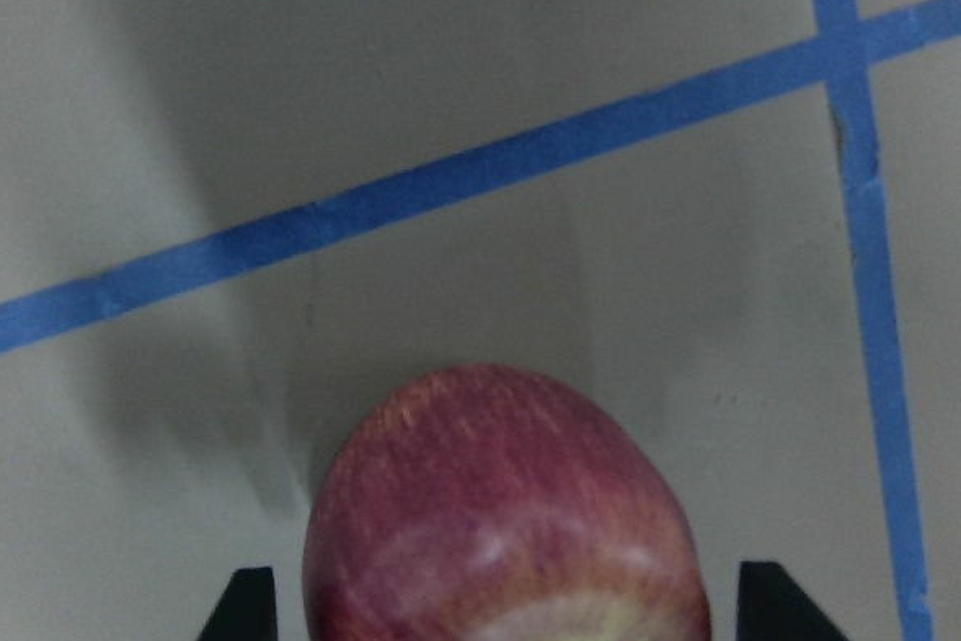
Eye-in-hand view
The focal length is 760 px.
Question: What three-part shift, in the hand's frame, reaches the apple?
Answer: 0.1 inches to the left / 0.9 inches up / 1.4 inches back.

